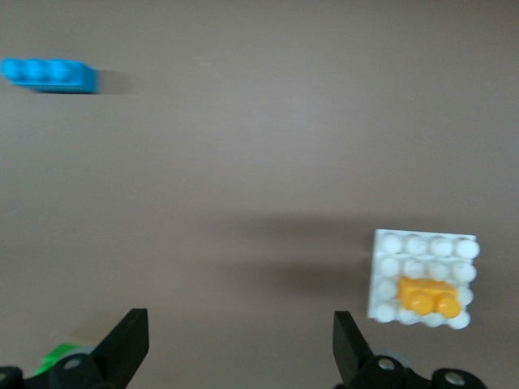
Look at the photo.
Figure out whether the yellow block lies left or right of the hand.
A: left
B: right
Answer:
B
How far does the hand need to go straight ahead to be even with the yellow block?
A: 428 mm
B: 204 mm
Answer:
B
